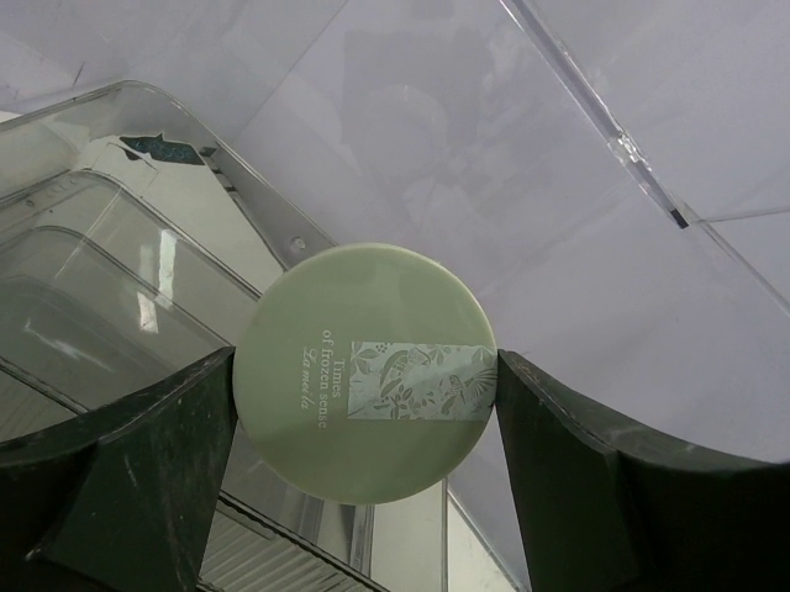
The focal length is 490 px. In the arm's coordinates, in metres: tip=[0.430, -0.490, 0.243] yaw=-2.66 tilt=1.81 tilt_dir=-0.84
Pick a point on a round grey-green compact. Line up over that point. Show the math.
Round grey-green compact: at (365, 373)
Where the gripper would land: (368, 355)
Gap right in the image ≈ -0.005 m
Gap up in the image ≈ -0.019 m
Image right, in the arm's axes = (cos(yaw), sin(yaw)) = (cos(-2.66), sin(-2.66)) = (-0.886, -0.463)
Image up, in the arm's axes = (-sin(yaw), cos(yaw)) = (0.463, -0.886)
Move = gap right × image right + gap up × image up = -0.005 × (-0.886, -0.463) + (-0.019) × (0.463, -0.886) = (-0.004, 0.019) m
Target = tip + move = (0.430, -0.490) + (-0.004, 0.019) = (0.426, -0.471) m
Length of the move = √((-0.004)² + 0.019²) = 0.019 m
Lined up before the move (within 0.02 m)? 0.019 < 0.02, so yes
